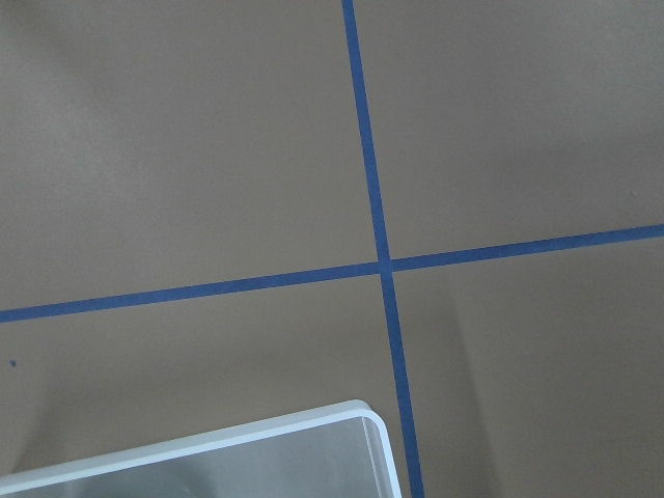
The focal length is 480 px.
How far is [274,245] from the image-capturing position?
401mm

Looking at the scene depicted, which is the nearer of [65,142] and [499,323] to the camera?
[499,323]

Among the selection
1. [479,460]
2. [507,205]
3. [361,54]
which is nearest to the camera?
[479,460]

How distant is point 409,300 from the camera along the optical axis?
38.7 centimetres

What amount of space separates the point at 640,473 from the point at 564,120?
0.279 m

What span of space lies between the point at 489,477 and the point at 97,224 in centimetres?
37.8

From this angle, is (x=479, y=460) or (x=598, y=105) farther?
(x=598, y=105)

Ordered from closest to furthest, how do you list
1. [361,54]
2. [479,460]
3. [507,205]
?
1. [479,460]
2. [507,205]
3. [361,54]

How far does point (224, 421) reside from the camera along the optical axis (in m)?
0.384

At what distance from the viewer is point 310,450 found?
375 millimetres

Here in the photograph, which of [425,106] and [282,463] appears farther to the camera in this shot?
[425,106]

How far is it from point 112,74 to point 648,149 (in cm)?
46.4

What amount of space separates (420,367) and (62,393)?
0.961 ft

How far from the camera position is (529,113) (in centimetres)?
40.2

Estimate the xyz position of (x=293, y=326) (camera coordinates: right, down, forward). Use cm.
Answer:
(-3.2, 6.0, 39.1)

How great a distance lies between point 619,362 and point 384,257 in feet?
0.645

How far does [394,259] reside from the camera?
393 mm

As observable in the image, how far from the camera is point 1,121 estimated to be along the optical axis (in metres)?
0.436

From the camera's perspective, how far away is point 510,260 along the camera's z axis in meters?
0.386

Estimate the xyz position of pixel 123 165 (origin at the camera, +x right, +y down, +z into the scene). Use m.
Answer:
(-0.182, -0.075, 0.421)

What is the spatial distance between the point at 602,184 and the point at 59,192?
0.458m

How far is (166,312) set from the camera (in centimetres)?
40.0

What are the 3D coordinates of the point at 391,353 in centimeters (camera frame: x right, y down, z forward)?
(4.7, 8.0, 38.2)
